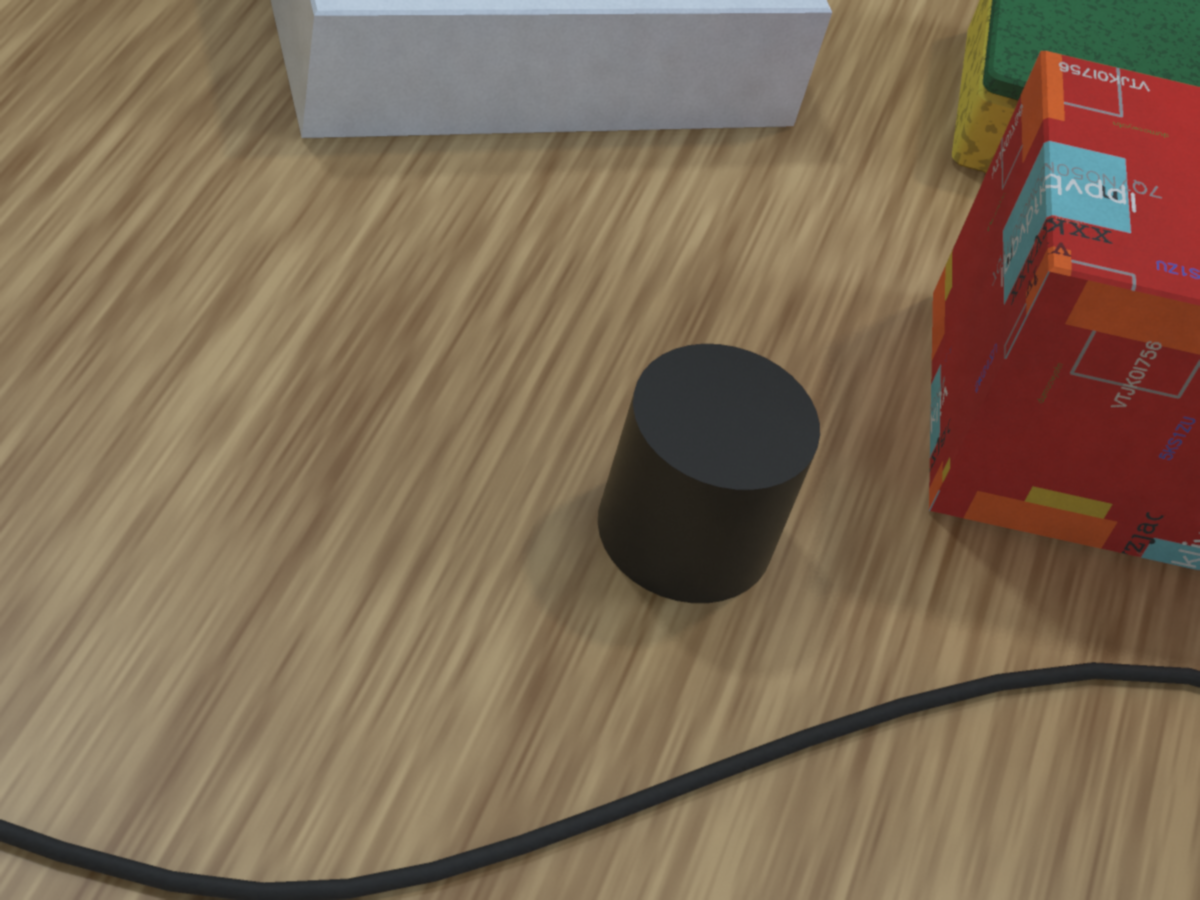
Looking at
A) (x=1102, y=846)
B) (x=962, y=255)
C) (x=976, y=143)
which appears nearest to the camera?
(x=1102, y=846)

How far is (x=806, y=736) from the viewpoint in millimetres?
384

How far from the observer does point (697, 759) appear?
1.246 ft

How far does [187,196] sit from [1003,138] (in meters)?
0.180

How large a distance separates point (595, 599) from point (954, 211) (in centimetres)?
15.8

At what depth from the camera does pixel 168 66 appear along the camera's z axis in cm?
47.6

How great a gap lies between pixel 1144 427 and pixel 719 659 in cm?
9.7

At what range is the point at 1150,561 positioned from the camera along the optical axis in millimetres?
434

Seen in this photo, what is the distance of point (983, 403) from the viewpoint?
0.404 metres

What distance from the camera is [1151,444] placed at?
1.335ft

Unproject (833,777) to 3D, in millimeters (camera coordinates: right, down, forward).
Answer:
(44, 62, 383)

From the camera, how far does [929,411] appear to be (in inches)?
17.73

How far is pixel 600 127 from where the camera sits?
489mm

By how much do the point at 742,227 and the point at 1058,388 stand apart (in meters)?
0.106

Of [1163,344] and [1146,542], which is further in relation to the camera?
[1146,542]

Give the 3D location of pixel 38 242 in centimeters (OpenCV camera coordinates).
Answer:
(-12.0, -4.4, 43.3)

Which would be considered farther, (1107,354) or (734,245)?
(734,245)
